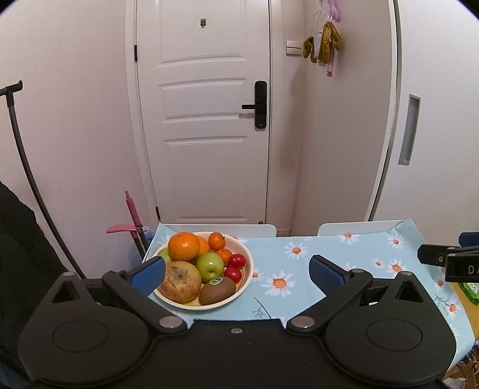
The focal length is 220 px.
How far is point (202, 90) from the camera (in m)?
1.130
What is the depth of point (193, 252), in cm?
38.2
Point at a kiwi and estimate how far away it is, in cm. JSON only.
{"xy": [220, 288], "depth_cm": 35.2}
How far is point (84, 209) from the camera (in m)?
0.802
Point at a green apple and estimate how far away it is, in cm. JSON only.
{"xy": [210, 265], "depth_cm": 38.6}
